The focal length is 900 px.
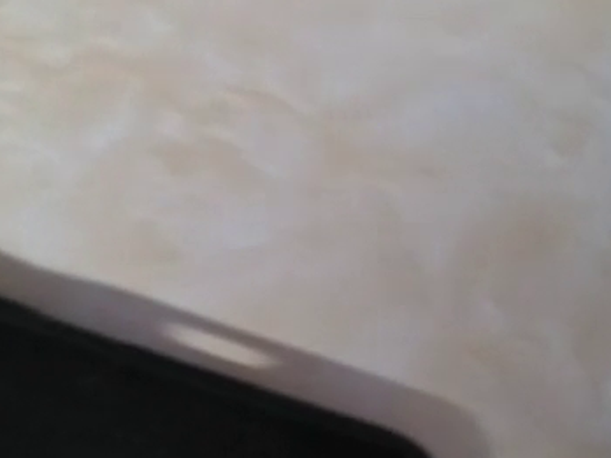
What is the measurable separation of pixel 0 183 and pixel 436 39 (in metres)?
0.10

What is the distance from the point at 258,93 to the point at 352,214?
0.03m

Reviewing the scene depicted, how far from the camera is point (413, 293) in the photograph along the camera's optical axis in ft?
0.54

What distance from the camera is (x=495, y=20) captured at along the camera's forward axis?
0.17m

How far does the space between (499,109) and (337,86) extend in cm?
3.2

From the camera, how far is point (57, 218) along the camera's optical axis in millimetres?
186

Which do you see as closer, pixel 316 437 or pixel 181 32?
pixel 316 437

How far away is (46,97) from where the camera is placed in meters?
0.19

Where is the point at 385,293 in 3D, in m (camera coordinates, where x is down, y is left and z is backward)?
(0.012, -0.015, -0.167)

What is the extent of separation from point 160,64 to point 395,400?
8.5cm

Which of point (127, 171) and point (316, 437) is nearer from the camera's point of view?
point (316, 437)

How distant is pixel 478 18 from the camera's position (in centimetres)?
17.1

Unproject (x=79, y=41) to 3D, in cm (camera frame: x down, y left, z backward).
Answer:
(-4.1, 4.9, -19.2)

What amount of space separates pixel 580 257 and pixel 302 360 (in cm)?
5.5

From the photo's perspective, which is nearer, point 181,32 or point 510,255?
point 510,255

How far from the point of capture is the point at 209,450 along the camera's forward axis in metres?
0.17

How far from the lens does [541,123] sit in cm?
16.5

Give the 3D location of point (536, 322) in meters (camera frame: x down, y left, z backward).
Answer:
(0.017, -0.042, -0.160)

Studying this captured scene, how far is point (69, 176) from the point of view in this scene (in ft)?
0.61

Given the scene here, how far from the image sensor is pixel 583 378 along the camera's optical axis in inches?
6.14

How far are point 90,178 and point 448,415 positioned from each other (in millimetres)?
88
